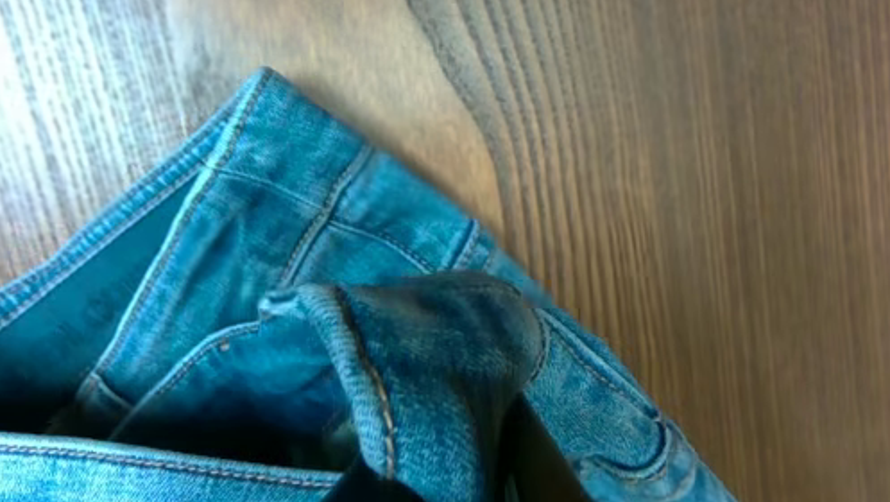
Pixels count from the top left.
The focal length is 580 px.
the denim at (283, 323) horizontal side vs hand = left
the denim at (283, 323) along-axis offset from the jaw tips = 76 mm
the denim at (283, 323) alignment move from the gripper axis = left by 57 mm, then down by 42 mm
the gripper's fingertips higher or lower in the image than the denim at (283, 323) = lower
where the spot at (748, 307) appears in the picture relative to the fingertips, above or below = above
